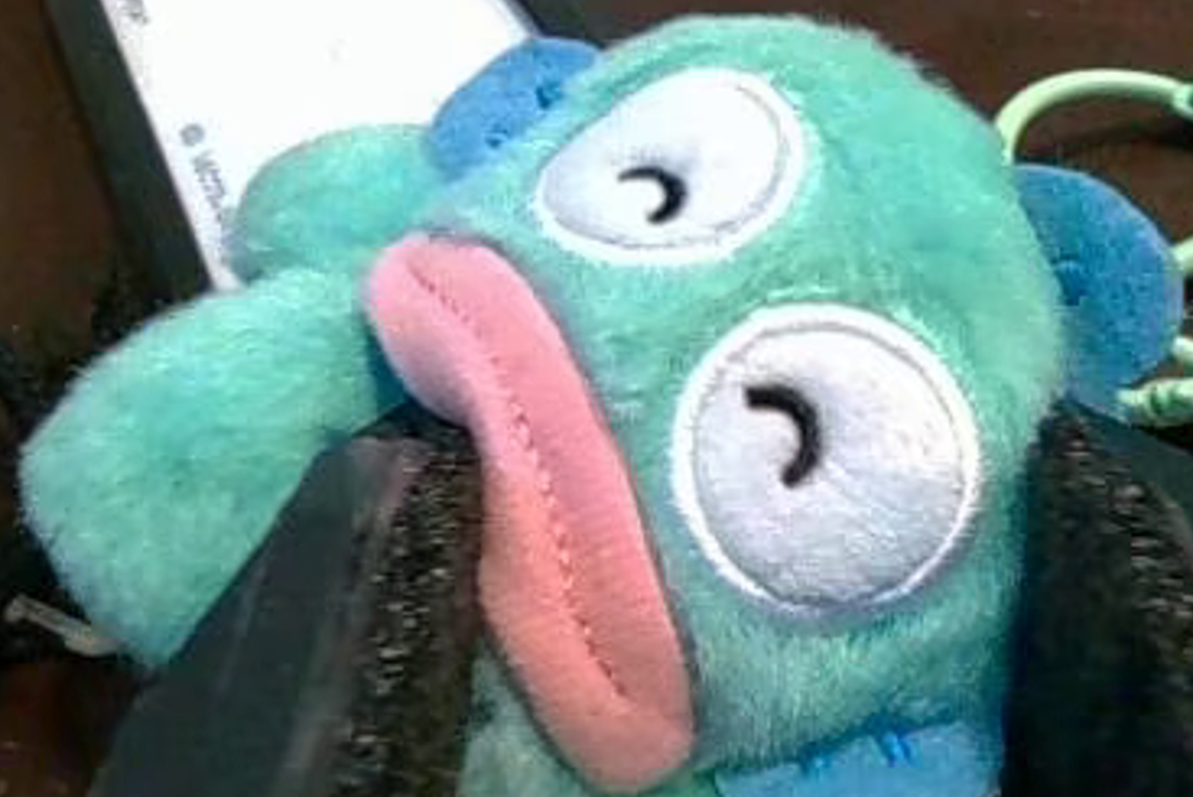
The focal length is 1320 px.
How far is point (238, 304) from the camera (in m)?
0.109
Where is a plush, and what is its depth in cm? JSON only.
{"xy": [746, 307], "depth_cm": 9.6}
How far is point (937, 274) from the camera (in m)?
0.099
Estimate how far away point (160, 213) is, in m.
0.152
